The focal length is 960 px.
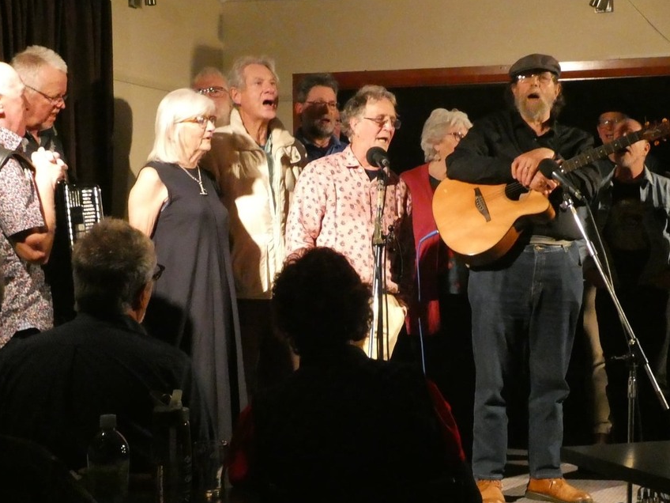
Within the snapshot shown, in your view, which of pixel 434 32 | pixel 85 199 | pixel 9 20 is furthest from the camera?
pixel 434 32

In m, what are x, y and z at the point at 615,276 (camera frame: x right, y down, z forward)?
(1.34, 0.12, 4.54)

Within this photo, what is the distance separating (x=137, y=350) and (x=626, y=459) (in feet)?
4.02

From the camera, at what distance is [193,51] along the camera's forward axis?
589 centimetres

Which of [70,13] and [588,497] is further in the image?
[70,13]

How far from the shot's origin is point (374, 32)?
20.1 ft

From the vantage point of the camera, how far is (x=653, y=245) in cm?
461

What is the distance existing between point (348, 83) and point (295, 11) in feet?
1.97

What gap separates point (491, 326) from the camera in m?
3.61

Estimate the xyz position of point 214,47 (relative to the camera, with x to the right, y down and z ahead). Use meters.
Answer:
(-0.78, -1.31, 6.21)

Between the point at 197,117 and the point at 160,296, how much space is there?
2.26 feet

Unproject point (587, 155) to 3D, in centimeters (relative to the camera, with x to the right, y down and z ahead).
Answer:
(94, -36, 355)

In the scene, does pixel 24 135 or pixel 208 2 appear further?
pixel 208 2

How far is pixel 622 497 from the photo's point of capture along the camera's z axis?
3.93 metres

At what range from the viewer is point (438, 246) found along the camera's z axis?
4.28 m

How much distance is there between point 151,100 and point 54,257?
2.07 m

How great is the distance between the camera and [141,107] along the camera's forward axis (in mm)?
5200

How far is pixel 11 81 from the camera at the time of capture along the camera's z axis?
10.4ft

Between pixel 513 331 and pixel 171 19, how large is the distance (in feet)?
9.86

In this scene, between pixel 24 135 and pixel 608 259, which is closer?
pixel 24 135

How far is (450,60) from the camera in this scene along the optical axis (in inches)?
236

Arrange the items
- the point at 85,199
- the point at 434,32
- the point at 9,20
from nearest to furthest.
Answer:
the point at 85,199 → the point at 9,20 → the point at 434,32

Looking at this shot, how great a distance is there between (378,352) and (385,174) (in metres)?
0.69
